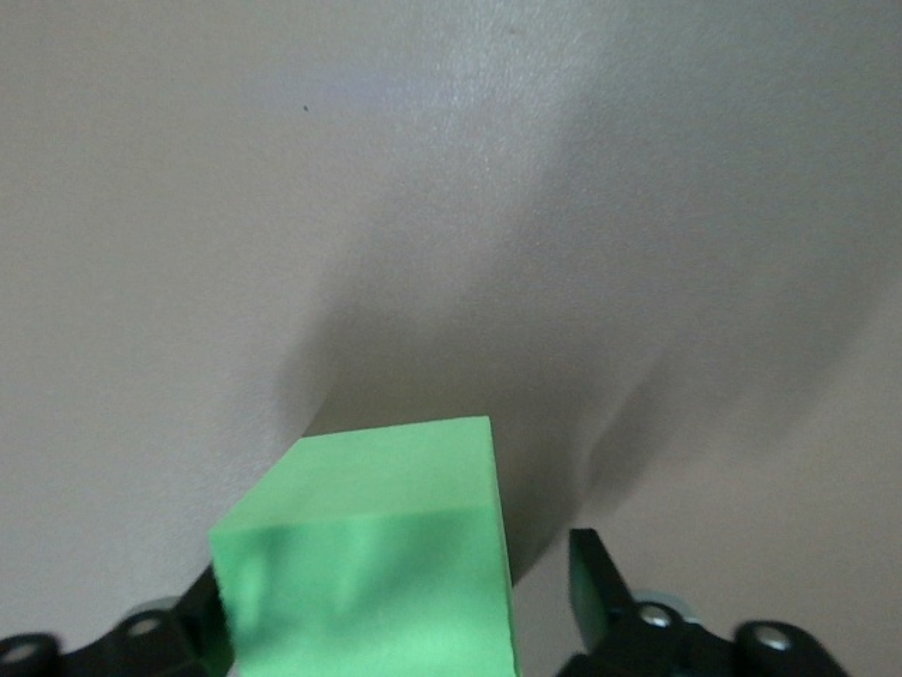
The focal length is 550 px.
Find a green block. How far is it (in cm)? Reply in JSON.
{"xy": [361, 560], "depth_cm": 10.6}
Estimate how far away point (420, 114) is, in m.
0.152
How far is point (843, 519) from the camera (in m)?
0.165
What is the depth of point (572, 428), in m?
0.164
